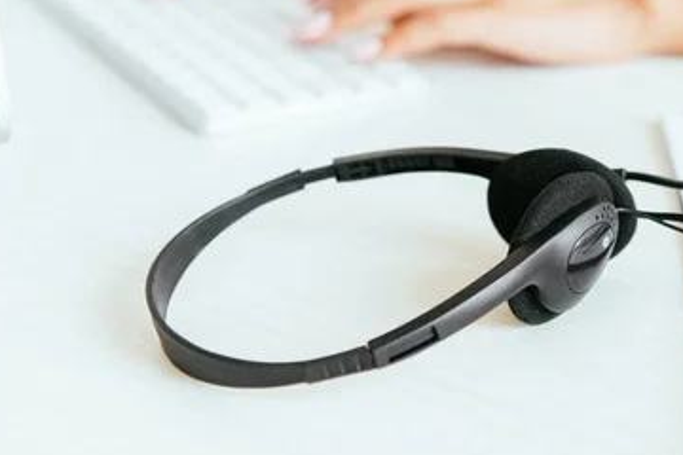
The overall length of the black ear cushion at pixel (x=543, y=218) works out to 0.06 m.
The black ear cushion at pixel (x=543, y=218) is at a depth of 0.63 m.
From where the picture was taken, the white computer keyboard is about 0.85 m away.
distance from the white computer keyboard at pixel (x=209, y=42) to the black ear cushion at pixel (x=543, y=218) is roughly 0.27 m
